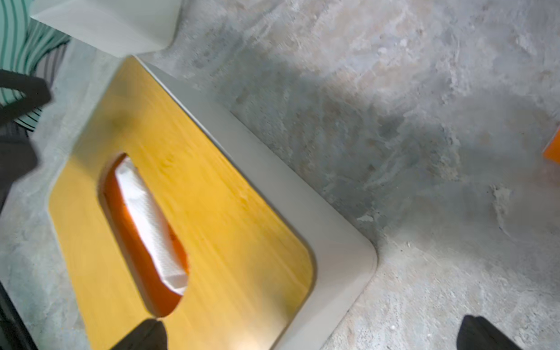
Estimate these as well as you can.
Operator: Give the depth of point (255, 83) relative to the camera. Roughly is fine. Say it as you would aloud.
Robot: twenty-seven centimetres
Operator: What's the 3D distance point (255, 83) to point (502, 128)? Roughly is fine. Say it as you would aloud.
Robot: nineteen centimetres
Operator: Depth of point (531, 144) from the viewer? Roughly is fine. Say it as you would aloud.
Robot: fifteen centimetres
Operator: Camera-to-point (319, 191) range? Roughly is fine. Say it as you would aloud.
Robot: twenty-two centimetres
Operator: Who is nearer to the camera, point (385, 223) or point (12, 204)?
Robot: point (385, 223)
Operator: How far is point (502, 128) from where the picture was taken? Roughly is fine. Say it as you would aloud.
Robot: sixteen centimetres
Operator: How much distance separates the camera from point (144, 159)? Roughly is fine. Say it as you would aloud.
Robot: nineteen centimetres
